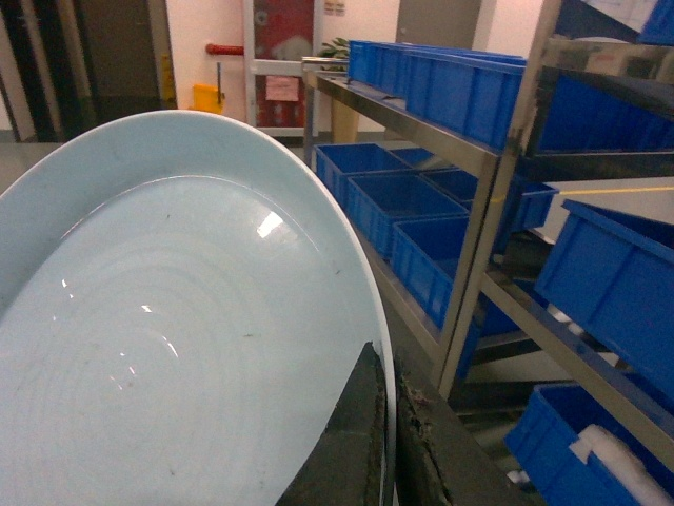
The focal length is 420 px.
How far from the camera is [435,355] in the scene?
110.6 centimetres

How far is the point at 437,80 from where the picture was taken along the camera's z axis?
3.454ft

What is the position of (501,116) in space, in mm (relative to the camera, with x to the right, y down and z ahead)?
(322, -296, 850)

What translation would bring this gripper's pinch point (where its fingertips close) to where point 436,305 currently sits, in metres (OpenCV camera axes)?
(0.250, 0.095, 1.067)

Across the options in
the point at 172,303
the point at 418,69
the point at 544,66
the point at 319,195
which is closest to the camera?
the point at 319,195

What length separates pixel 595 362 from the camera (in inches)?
24.83

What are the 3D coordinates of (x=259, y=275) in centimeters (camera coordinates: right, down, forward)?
(-2.5, 0.4, 12.6)

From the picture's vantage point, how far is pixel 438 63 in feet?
3.425

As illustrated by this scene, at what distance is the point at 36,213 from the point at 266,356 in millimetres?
100

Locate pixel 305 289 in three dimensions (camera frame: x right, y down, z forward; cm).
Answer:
(-1.0, 0.7, 11.9)

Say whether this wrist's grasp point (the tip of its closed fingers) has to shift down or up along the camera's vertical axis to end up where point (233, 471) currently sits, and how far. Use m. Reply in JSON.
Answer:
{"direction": "down", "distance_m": 0.032}

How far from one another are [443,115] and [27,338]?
104.4cm

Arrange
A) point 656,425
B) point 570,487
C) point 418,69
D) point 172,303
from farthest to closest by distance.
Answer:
point 418,69 > point 570,487 > point 656,425 > point 172,303

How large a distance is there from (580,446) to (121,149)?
0.936 metres

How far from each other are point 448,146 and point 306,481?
38.69 inches

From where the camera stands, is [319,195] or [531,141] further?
[531,141]

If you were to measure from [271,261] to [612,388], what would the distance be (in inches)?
24.92

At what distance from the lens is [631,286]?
61.8 centimetres

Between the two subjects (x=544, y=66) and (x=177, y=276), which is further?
(x=544, y=66)

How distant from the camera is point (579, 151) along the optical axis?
92.7cm

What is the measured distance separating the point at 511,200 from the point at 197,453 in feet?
2.538

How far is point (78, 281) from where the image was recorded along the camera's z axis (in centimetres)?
15.0

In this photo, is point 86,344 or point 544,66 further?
point 544,66

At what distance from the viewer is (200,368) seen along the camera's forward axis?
0.405 feet

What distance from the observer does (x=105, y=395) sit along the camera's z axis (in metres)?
0.131

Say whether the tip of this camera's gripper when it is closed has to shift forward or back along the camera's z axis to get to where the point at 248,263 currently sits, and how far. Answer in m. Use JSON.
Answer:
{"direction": "forward", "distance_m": 0.028}

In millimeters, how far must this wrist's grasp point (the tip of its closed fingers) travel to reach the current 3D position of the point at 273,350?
34
